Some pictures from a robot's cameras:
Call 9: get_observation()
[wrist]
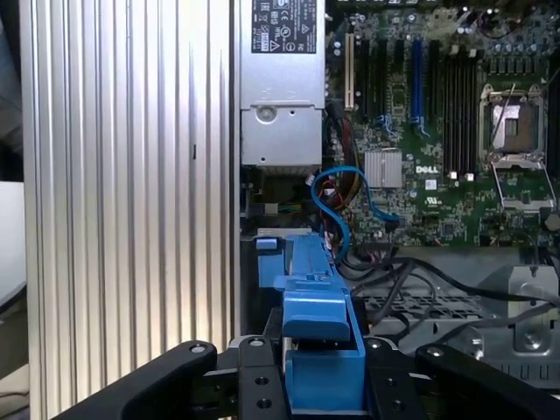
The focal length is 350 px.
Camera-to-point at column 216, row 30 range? 42.3 centimeters
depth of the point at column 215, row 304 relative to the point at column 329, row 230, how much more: 6.7 centimeters
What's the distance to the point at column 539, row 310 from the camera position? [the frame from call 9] 30.5 centimeters
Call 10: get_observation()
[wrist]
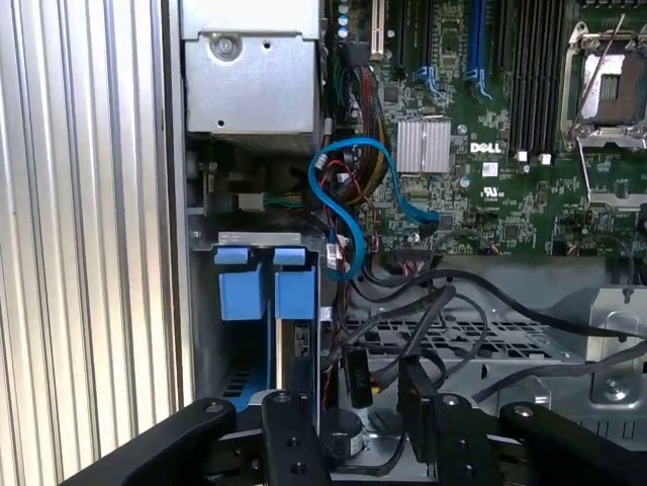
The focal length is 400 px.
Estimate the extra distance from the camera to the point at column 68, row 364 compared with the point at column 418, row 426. 24.8 centimeters
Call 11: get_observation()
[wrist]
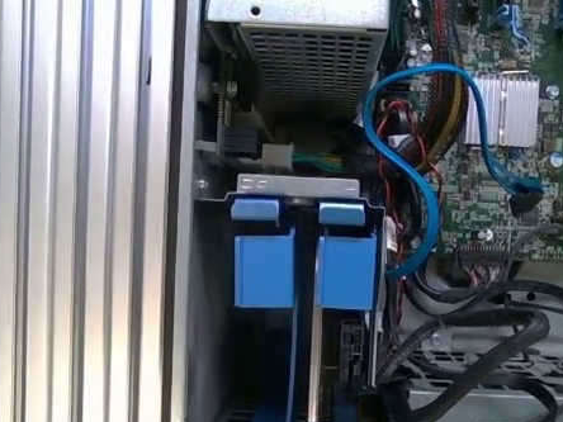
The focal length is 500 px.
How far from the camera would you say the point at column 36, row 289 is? 33.6 centimeters
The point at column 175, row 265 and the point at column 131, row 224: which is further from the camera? the point at column 131, row 224
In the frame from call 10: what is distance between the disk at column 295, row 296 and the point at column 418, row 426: 11.1 centimeters
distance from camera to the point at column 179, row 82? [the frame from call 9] 42.6 centimeters
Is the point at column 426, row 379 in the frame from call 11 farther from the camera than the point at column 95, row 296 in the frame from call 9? nope
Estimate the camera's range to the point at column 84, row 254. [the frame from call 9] 42.4 centimeters
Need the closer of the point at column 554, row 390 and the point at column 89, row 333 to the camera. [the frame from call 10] the point at column 554, row 390
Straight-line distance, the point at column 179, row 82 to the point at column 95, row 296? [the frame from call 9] 28.2 centimeters
